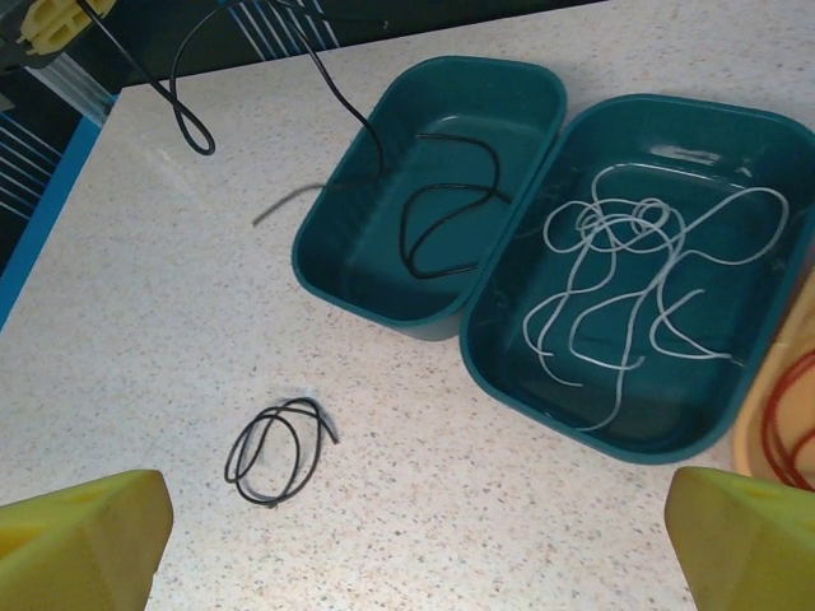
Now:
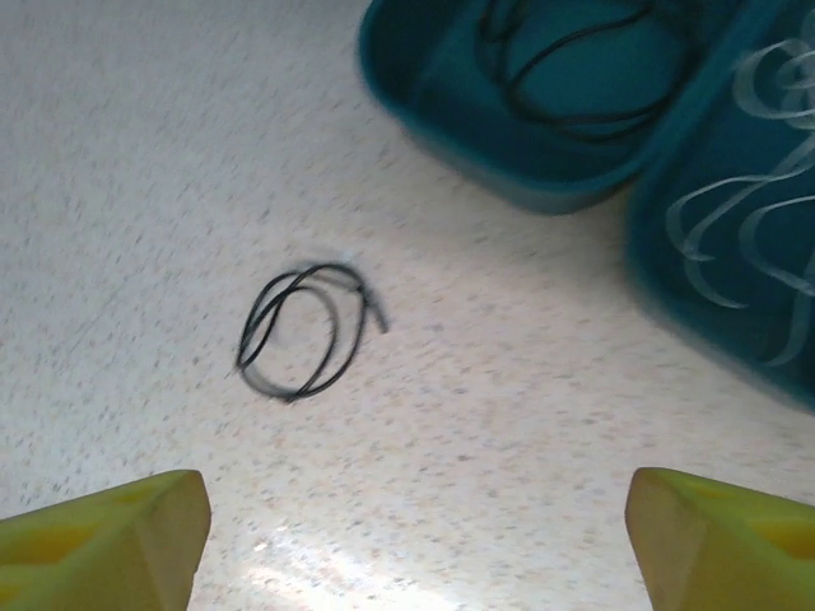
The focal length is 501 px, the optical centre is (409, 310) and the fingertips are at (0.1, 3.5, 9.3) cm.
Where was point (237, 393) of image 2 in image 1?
[236, 505]
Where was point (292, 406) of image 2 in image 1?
[275, 509]
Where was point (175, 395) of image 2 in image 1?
[193, 513]
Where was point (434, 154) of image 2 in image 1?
[359, 311]
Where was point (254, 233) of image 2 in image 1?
[246, 384]
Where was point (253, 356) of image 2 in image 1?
[243, 473]
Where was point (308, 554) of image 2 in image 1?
out of view
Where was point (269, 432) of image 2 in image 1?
[259, 532]
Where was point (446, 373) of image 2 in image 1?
[381, 468]
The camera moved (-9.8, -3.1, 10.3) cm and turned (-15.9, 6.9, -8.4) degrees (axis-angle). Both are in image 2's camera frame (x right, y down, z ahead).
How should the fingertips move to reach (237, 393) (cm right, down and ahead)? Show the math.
Same point in image 1: (236, 505)
Lens distortion: small
With the camera's turn undone = (236, 505) rotated by (15.9, -6.9, 8.4) degrees = (161, 332)
Shift in x = 161 - 237 = -76 px
Pixels from centre = 161 - 409 = -248 px
Depth = (focal length · move right - pixels from centre · move ahead) / shift = (501 · (-9.8) - (-248) · 10.3) / (-76) = (-4909.8 - (-2554.4)) / (-76) = -2355.4 / (-76) = 31.0 cm
Right of the camera = (x - centre x) · depth / focal length = (237 - 409) · 31.0 / 501 = -10.6 cm
Down from the camera = (y - centre y) · depth / focal length = (393 - 310) · 31.0 / 501 = 5.1 cm
From the fingertips = (right, down, depth) - fingertips = (-10.6, 5.1, 31.0) - (0.1, 3.5, 9.3) = (-10.7, 1.6, 21.7) cm
Between the fingers? no
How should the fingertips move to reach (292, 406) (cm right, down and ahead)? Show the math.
Same point in image 1: (275, 509)
Lens distortion: small
With the camera's turn undone = (275, 509) rotated by (15.9, -6.9, 8.4) degrees = (201, 341)
Shift in x = 201 - 292 = -91 px
Pixels from centre = 201 - 409 = -208 px
Depth = (focal length · move right - pixels from centre · move ahead) / shift = (501 · (-9.8) - (-208) · 10.3) / (-91) = (-4909.8 - (-2142.4)) / (-91) = -2767.4 / (-91) = 30.4 cm
Right of the camera = (x - centre x) · depth / focal length = (292 - 409) · 30.4 / 501 = -7.1 cm
Down from the camera = (y - centre y) · depth / focal length = (406 - 310) · 30.4 / 501 = 5.8 cm
From the fingertips = (right, down, depth) - fingertips = (-7.1, 5.8, 30.4) - (0.1, 3.5, 9.3) = (-7.2, 2.3, 21.1) cm
Between the fingers? no
